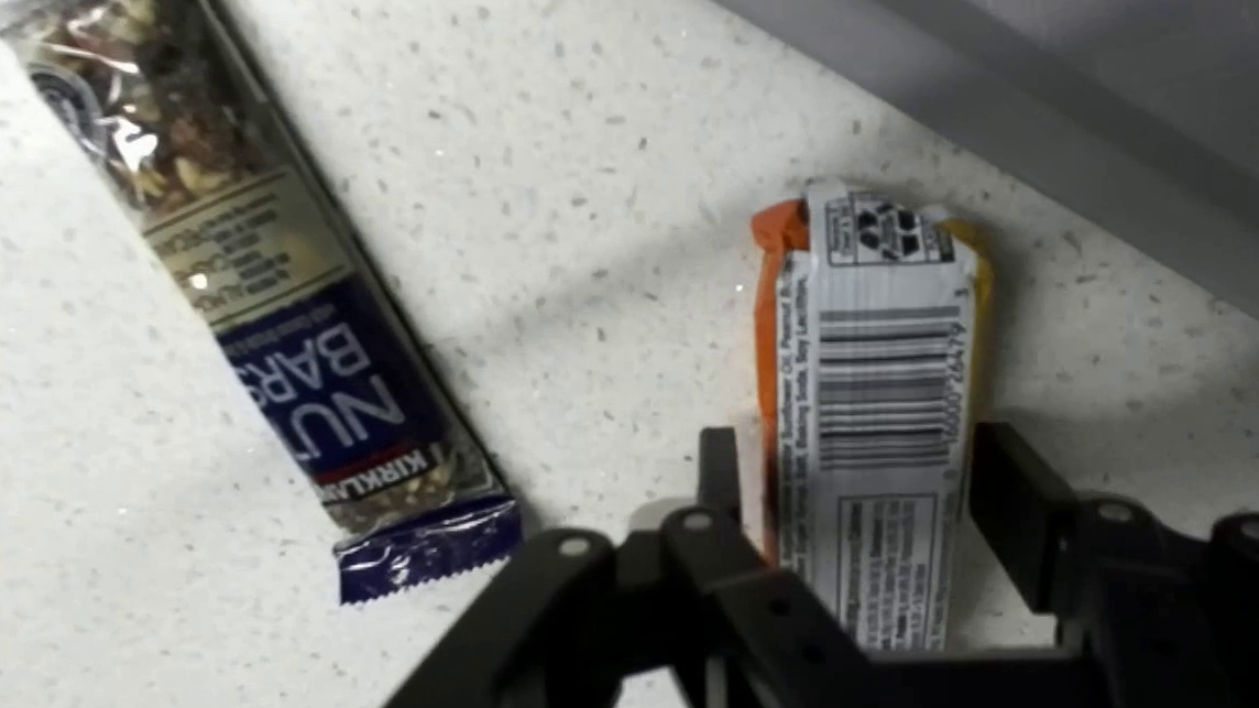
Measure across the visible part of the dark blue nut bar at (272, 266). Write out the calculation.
Real span ≈ 3.4 cm
Edges: (198, 313), (347, 220)
Span in the image = √((347 − 198)² + (313 − 220)²) = 176 px
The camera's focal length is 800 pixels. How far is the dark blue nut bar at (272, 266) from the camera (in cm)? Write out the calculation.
Depth = focal length × real span ÷ span in the image = 800 × 3.4 ÷ 176 = 15.5 cm
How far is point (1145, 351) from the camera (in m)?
0.167
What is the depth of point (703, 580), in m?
0.106
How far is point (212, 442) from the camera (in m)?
0.198
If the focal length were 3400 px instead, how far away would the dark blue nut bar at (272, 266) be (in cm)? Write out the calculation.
Depth = focal length × real span ÷ span in the image = 3400 × 3.4 ÷ 176 = 65.7 cm
